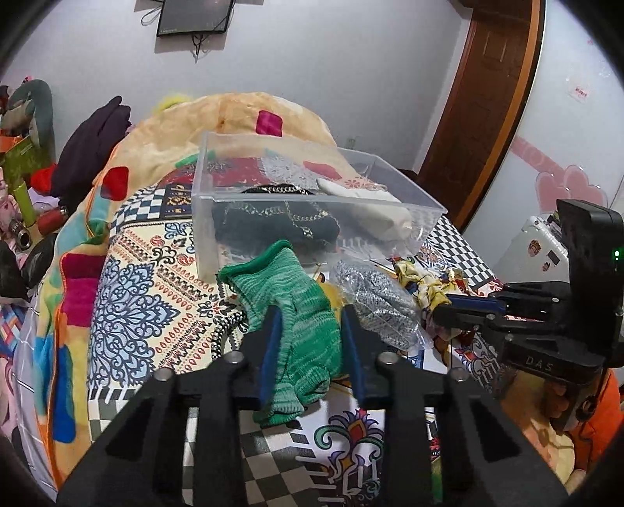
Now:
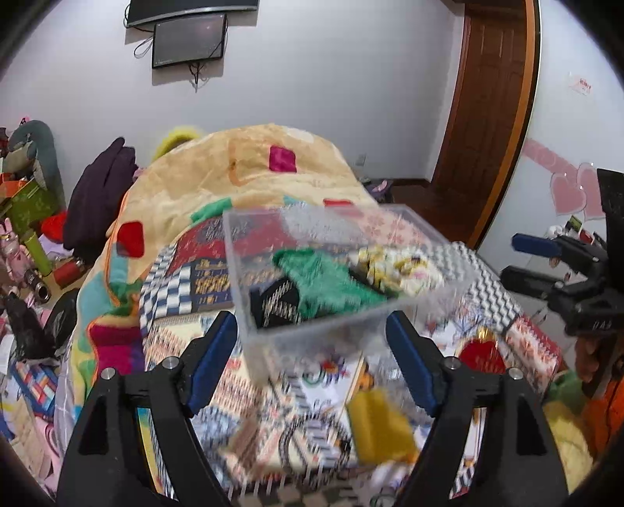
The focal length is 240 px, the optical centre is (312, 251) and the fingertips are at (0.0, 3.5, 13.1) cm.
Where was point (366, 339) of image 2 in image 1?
[324, 257]
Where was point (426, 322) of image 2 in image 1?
[391, 256]
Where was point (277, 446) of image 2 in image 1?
[212, 340]
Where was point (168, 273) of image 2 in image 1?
[145, 197]
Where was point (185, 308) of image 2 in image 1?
[153, 215]
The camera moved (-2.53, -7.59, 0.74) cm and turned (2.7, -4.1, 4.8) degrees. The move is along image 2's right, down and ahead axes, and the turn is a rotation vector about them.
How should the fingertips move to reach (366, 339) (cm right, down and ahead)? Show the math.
Match in image 1: (324, 257)
Lens distortion: too large to triangulate
Depth: about 20.2 cm
Right of the camera: about 4.8 cm
Down from the camera: about 7.9 cm
Offset = (right, down, depth) - fingertips = (4.8, 7.9, 20.2) - (0.0, 3.5, 13.1) = (4.8, 4.4, 7.1) cm
Would the fingertips close on that exact spot? no
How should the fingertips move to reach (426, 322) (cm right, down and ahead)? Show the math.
Match in image 1: (391, 256)
Lens distortion: too large to triangulate
Depth: about 25.0 cm
Right of the camera: about 13.4 cm
Down from the camera: about 8.3 cm
Offset = (right, down, depth) - fingertips = (13.4, 8.3, 25.0) - (0.0, 3.5, 13.1) = (13.4, 4.8, 11.9) cm
Would the fingertips close on that exact spot? no
